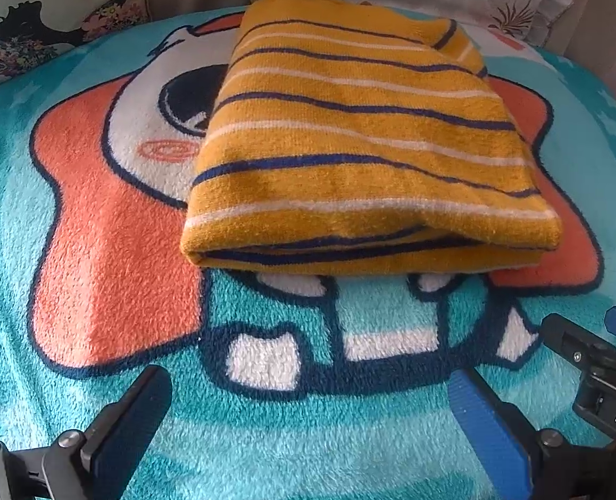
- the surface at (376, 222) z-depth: 141 mm
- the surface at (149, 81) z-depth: 246 mm
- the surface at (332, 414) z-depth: 146 mm
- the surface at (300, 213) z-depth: 146 mm
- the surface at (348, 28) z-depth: 188 mm
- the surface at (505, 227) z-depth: 132 mm
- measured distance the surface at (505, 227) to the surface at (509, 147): 57 mm
